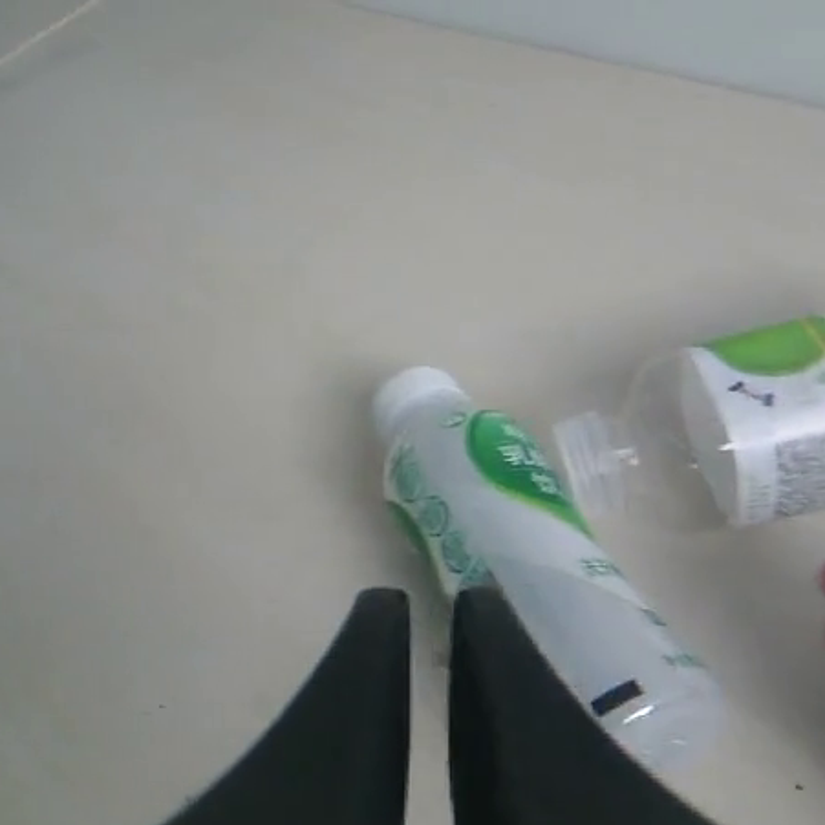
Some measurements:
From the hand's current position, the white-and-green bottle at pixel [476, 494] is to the right.
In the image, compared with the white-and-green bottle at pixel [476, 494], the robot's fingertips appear lower.
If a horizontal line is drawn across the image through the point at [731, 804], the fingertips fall above it.
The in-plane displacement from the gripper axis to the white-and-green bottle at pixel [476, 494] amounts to 0.02 m to the right and 0.07 m down.
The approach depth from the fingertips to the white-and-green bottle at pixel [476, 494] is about 0.19 m.
